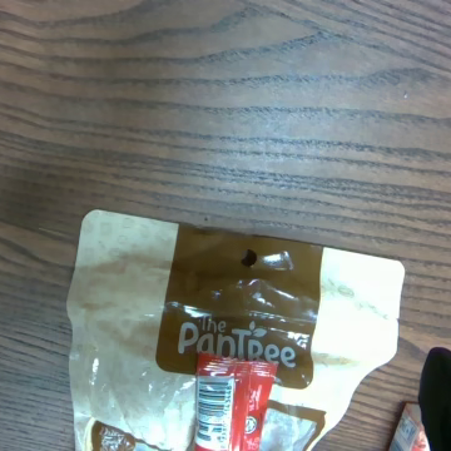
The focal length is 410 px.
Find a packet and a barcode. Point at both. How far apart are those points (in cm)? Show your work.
Packet: pixel (187, 290), depth ≈ 18.1 cm
Barcode: pixel (214, 387), depth ≈ 17.2 cm
Difference across the image ≈ 4.2 cm
Depth difference = 18.1 − 17.2 = 0.9 cm
Straight-line distance = √(difference across the image² + depth difference²) = √(4.2² + 0.9²) = 4.3 cm
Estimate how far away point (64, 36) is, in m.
0.17
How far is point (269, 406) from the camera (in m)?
0.18
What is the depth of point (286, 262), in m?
0.19
